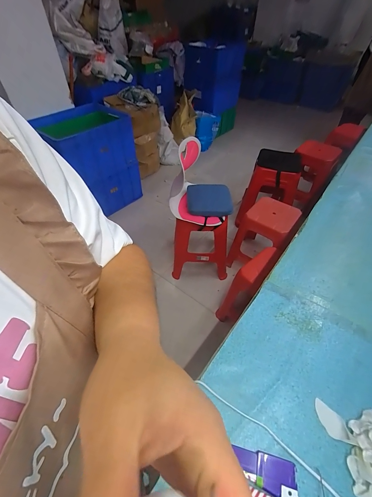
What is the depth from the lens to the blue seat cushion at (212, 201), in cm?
128.0
